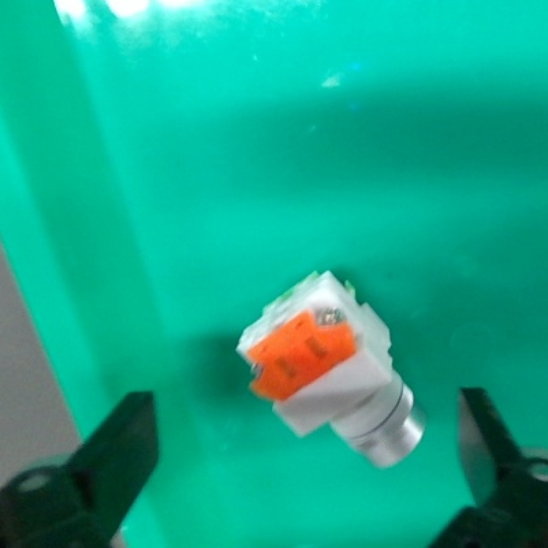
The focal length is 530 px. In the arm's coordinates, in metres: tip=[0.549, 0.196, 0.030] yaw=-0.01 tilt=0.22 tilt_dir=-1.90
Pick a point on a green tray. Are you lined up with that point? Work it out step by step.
Green tray: pixel (517, 96)
Spot straight below the gripper: (310, 423)
Offset right in the image: about 0.063 m
Offset up in the image: about 0.098 m
Image right, in the arm's axes = (cos(yaw), sin(yaw)) = (cos(-0.01), sin(-0.01)) = (1.000, -0.010)
Image up, in the arm's axes = (-sin(yaw), cos(yaw)) = (0.010, 1.000)
Move = offset right * image right + offset up * image up = 0.063 * (1.000, -0.010) + 0.098 * (0.010, 1.000) = (0.064, 0.097) m
Goal = tip + move = (0.549, 0.196) + (0.064, 0.097) = (0.613, 0.293) m
Distance to move = sqrt(0.064^2 + 0.097^2) = 0.116 m
Lined up (within 0.02 m)? 0.116 >= 0.02, so no
